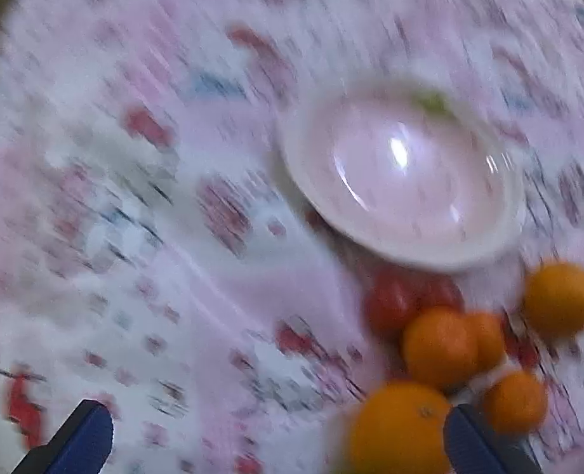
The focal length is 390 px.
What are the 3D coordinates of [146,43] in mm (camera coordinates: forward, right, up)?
(299, -123, 175)

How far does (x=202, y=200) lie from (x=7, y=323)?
0.147 m

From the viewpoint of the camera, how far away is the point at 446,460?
15.3 cm

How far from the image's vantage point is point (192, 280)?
211mm

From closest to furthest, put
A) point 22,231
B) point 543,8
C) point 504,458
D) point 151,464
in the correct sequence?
point 504,458, point 151,464, point 22,231, point 543,8

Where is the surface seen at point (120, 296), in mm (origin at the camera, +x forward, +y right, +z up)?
(192, -91, -29)

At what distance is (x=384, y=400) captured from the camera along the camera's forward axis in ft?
0.590

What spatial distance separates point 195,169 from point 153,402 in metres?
0.144

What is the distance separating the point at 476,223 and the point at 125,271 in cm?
25.0

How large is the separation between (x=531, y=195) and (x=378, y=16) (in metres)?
0.258

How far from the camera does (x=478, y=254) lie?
24.4 cm

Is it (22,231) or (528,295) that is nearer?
(22,231)

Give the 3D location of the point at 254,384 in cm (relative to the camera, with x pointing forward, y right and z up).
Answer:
(19.1, -1.9, -7.6)

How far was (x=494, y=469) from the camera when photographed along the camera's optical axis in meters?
0.068

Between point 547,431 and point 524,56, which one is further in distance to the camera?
point 524,56

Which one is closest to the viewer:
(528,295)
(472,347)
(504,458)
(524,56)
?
(504,458)

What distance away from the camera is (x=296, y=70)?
328mm

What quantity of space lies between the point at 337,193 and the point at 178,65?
170mm

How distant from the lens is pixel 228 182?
0.810 ft

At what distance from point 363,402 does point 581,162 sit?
358 mm

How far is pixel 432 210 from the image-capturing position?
0.945 feet

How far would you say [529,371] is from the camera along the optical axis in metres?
0.227

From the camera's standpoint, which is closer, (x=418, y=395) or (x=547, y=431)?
(x=418, y=395)
